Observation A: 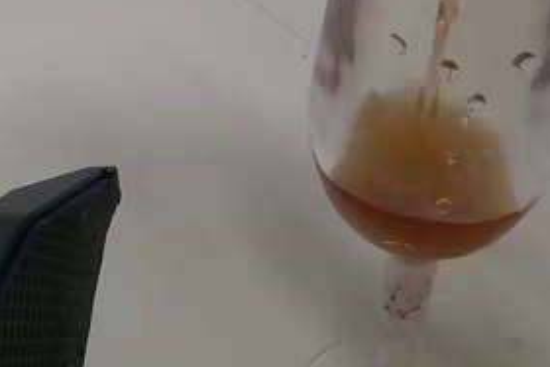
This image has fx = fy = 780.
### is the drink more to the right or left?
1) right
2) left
1)

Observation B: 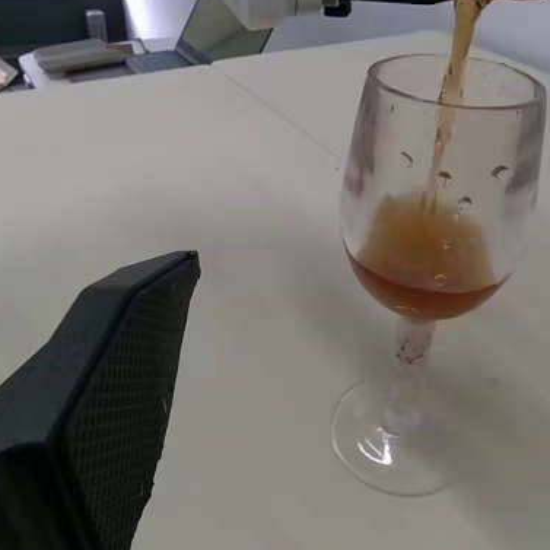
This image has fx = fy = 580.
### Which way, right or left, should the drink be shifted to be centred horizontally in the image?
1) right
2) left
2)

